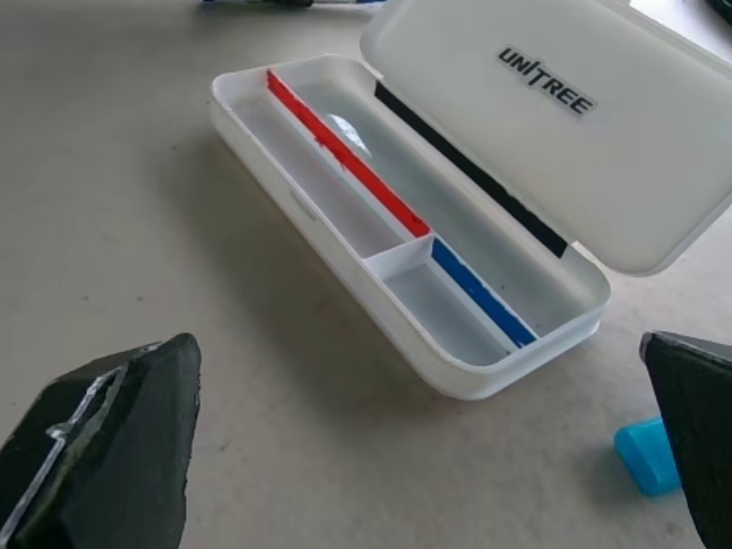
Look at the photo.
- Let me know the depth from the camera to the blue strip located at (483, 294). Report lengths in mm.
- 243 mm or so.
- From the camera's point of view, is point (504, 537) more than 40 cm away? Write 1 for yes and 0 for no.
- 0
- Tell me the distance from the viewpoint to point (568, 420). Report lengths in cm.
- I'd estimate 21.7 cm.
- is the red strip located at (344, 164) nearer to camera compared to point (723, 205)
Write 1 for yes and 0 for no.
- 0
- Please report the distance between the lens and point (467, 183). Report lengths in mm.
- Approximately 286 mm.
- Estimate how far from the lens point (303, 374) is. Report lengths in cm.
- Roughly 21.7 cm.
